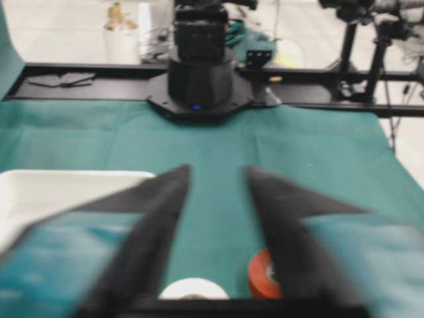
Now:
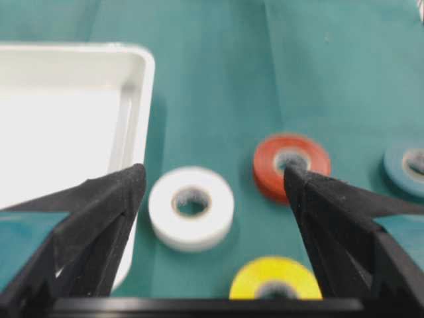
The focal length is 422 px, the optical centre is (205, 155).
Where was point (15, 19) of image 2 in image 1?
[42, 151]
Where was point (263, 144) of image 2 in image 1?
[256, 255]
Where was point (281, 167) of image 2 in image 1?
[273, 276]
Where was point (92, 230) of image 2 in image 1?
on the gripper
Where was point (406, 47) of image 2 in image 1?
[380, 172]
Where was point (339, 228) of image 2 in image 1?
on the gripper
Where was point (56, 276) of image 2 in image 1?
on the gripper
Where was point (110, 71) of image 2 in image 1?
hidden
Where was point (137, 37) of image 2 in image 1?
[146, 166]
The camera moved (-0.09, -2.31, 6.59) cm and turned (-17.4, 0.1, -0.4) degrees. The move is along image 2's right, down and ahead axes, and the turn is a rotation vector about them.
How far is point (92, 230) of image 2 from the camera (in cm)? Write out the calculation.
Match in image 1: it moves with the camera, so can't triangulate
Depth by eye ≈ 11.1 cm
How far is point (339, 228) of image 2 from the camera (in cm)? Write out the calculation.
Match in image 1: it moves with the camera, so can't triangulate
Depth by eye ≈ 11.2 cm
